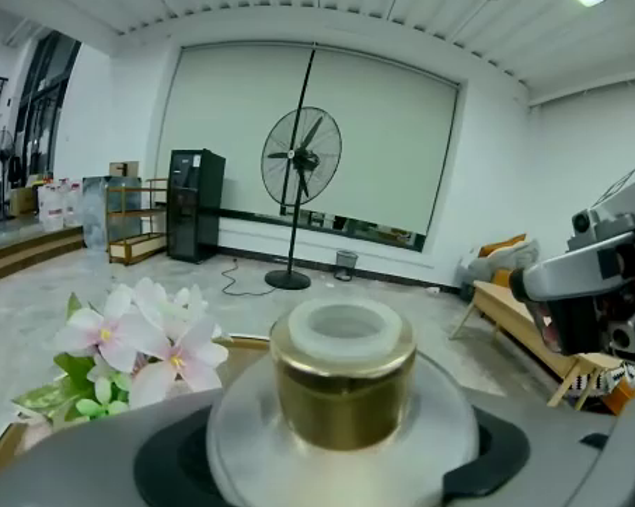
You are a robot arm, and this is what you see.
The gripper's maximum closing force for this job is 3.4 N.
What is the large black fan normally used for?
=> Moving air to cool people
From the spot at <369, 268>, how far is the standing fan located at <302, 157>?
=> 1.42 m.
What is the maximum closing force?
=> The maximum closing force is 3.4 N.
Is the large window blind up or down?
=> Mostly down
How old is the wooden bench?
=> I can't tell its age from the photo.
